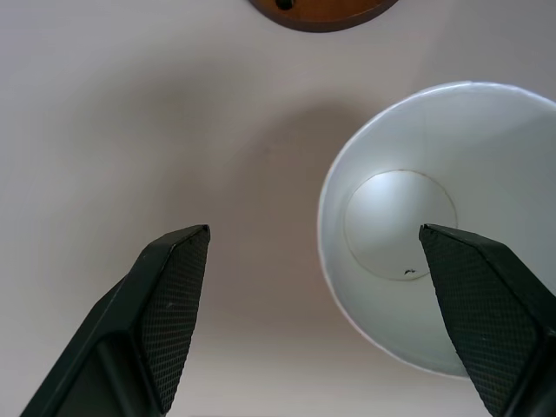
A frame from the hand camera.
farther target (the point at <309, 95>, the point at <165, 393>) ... point at <309, 95>
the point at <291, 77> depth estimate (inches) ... 7.0
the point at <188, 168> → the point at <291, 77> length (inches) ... 2.9
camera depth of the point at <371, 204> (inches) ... 6.7
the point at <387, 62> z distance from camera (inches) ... 6.9
